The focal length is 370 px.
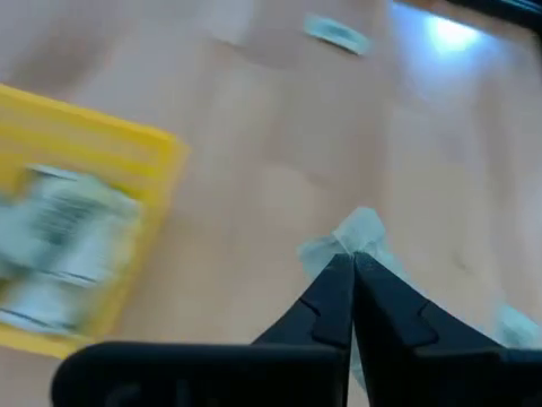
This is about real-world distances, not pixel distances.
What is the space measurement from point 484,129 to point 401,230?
157 mm

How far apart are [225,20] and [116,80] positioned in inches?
4.77

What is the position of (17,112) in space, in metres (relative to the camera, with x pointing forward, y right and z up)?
(0.205, -0.133, 0.048)

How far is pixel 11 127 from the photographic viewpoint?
214mm

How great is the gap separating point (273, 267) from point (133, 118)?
15.1 centimetres

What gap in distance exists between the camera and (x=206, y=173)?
0.261 m

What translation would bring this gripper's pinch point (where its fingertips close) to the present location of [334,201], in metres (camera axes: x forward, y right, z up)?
(0.157, 0.026, 0.021)

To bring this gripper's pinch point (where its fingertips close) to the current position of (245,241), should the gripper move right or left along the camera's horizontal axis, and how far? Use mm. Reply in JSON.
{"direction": "left", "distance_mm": 37}

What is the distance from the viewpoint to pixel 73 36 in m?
0.309

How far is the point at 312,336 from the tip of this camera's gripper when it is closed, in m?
0.050

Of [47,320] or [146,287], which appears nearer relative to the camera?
[47,320]

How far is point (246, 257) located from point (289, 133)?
4.31 inches

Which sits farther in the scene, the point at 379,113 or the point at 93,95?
the point at 379,113

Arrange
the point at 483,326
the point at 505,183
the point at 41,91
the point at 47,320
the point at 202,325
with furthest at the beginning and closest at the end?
the point at 505,183
the point at 41,91
the point at 483,326
the point at 202,325
the point at 47,320

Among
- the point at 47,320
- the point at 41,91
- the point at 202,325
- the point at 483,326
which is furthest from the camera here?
the point at 41,91

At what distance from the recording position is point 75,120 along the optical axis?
202mm

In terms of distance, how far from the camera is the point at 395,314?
6.7 cm

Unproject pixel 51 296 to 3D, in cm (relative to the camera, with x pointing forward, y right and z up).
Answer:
(18.0, -10.2, -4.4)

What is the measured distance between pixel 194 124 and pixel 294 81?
99 mm

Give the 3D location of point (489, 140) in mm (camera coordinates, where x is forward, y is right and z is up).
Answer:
(323, 204, 59)

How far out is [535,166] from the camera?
315 mm

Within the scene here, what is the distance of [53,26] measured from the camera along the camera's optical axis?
1.021 ft

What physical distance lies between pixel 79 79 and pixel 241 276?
194mm

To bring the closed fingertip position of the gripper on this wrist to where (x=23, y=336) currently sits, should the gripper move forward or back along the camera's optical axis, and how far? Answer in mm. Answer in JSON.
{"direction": "forward", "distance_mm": 39}

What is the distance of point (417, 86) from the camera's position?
34.5 centimetres

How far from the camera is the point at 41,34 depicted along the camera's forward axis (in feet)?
0.998
